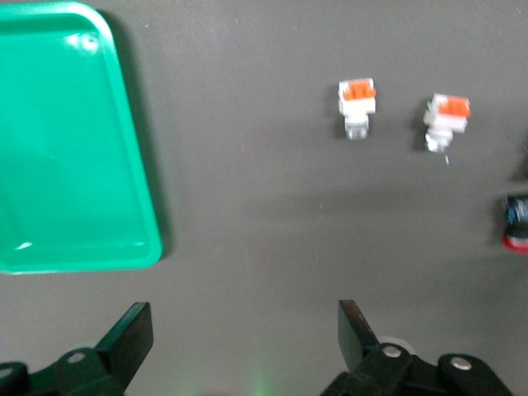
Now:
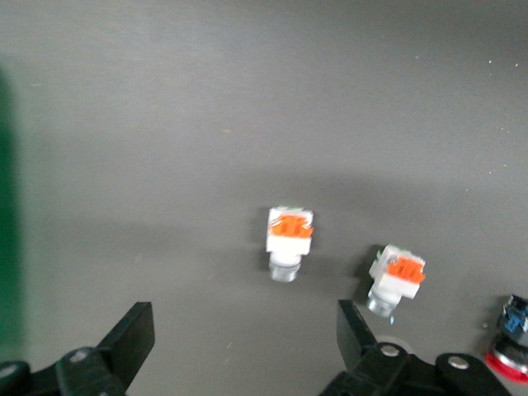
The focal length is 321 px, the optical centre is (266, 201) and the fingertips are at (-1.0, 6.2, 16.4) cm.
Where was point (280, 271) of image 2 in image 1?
[354, 131]
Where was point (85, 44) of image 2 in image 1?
out of view
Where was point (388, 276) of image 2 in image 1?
[440, 117]
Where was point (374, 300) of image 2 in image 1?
[431, 140]
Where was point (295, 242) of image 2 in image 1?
[364, 102]
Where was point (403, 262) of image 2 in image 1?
[450, 103]
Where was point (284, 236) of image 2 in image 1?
[354, 99]
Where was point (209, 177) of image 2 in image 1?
[286, 70]
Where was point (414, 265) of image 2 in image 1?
[460, 102]
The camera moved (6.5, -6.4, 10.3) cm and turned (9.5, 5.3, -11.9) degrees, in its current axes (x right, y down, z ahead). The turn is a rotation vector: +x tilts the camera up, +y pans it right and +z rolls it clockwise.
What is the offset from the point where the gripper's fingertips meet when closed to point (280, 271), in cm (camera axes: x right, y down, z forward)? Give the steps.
Match in image 1: (354, 131)
Lens distortion: small
Without the rotation = (354, 131) rotated by (-9.5, -5.3, 11.9) degrees = (328, 202)
Shift in y = 202 − 271 = -69 px
Pixels from centre = 202 − 201 = 1 px
Depth = (focal length × move down − pixels from centre × move ahead) ÷ shift = (321 × (-6.4) − 1 × 10.3) ÷ (-69) = (-2054.4 − 10.3) ÷ (-69) = -2064.7 ÷ (-69) = 29.9 cm
Right of the camera = (x − centre x) × depth ÷ focal length = (280 − 266) × 29.9 ÷ 321 = 1.3 cm
Down from the camera = (y − centre y) × depth ÷ focal length = (271 − 201) × 29.9 ÷ 321 = 6.5 cm
Offset = (right, down, depth) − fingertips = (1.3, 6.5, 29.9) − (-1.0, 6.2, 16.4) = (2.3, 0.3, 13.5) cm
Is that point where the fingertips would close? no
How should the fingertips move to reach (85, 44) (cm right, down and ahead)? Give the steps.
Match in image 1: out of view, so can't triangulate
Depth ≈ 26.4 cm
Right of the camera ≈ -15.1 cm
Down from the camera ≈ -13.1 cm
Offset = (right, down, depth) − fingertips = (-15.1, -13.1, 26.4) − (-1.0, 6.2, 16.4) = (-14.1, -19.3, 10.0) cm
Is that point where the fingertips would close? no
